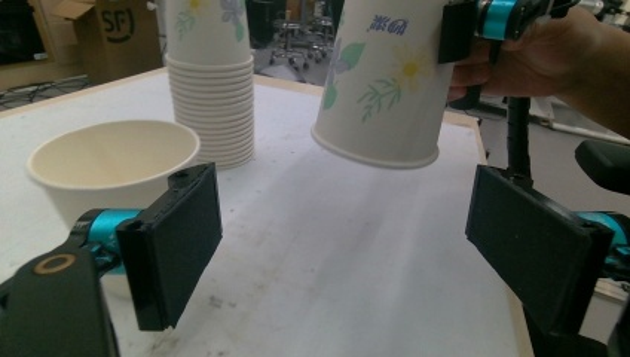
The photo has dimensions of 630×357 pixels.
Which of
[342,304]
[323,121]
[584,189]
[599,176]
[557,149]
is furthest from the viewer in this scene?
[557,149]

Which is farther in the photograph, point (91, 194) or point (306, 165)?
point (306, 165)

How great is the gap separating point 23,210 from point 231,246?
156mm

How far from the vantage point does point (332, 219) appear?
9.97 inches

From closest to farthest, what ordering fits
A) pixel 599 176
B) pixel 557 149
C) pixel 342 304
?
pixel 342 304
pixel 599 176
pixel 557 149

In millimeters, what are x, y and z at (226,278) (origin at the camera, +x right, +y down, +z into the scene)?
(-54, 61, 196)

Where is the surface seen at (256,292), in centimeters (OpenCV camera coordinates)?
(-3.5, 6.7, 19.0)

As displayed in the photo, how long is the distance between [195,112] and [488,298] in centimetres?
25.6

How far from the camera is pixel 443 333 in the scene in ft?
0.582

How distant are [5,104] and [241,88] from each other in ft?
8.002

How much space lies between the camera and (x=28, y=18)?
7.081 feet

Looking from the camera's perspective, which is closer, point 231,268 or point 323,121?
point 323,121

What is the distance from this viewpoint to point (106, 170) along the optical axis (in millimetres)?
183

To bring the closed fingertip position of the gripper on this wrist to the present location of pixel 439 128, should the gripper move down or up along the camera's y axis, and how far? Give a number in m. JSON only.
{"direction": "up", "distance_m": 0.032}

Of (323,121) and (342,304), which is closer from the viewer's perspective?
(323,121)

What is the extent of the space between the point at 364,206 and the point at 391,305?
0.097 meters

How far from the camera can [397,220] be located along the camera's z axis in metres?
0.260

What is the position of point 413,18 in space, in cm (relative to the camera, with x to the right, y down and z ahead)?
(3.8, -6.2, 12.5)

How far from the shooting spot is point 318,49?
366.5cm

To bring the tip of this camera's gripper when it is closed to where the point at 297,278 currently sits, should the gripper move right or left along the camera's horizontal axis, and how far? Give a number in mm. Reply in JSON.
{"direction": "left", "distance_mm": 20}

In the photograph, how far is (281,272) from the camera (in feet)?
0.669

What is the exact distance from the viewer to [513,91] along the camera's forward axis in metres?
0.244

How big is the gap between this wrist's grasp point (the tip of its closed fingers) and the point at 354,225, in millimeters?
141

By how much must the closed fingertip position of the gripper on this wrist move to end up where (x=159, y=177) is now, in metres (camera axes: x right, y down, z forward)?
(-0.075, -0.008, 0.023)

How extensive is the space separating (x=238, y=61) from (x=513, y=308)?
262mm

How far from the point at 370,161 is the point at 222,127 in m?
0.172

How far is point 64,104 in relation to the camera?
1.291 feet
